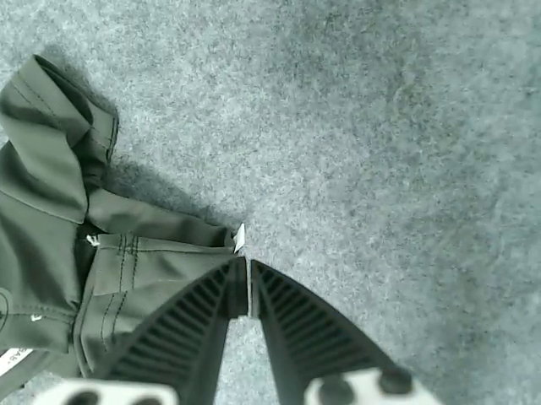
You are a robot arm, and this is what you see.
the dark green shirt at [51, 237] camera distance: 20.6 cm
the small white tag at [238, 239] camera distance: 23.3 cm
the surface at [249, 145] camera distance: 22.1 cm
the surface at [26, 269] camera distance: 20.1 cm
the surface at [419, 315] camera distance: 23.8 cm
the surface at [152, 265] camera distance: 19.7 cm
